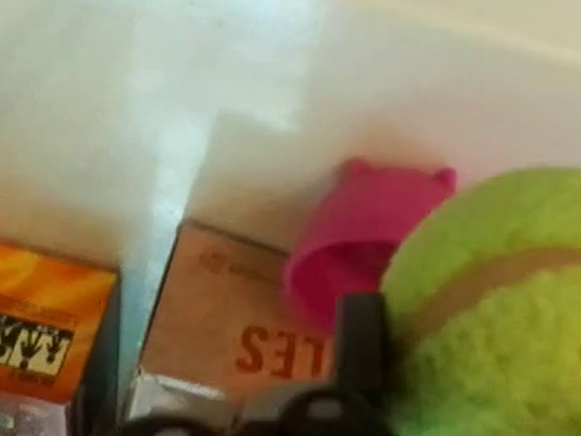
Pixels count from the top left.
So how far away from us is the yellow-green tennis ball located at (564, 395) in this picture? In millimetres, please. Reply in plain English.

In this image, the depth of the yellow-green tennis ball located at (564, 395) is roughly 131 millimetres.

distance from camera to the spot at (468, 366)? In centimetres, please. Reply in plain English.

The distance from the camera to the spot at (468, 366) is 13.6 centimetres.

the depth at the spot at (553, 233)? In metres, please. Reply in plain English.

The spot at (553, 233) has a depth from the camera of 0.140 metres.

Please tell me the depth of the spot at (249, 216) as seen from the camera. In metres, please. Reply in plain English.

The spot at (249, 216) has a depth from the camera of 0.314 metres.

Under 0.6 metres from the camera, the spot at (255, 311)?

yep

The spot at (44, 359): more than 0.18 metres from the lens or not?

yep

